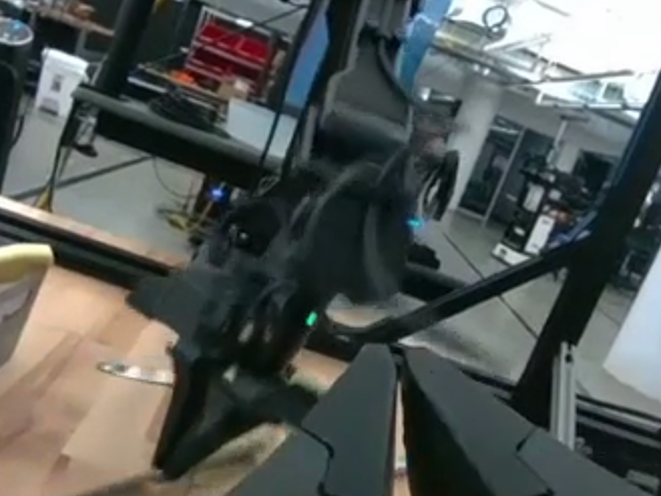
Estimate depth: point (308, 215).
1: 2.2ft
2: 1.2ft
2
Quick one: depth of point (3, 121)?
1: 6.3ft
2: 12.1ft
1
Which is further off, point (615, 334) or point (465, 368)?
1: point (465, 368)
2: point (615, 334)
2
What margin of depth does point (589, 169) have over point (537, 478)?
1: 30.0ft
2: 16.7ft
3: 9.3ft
2
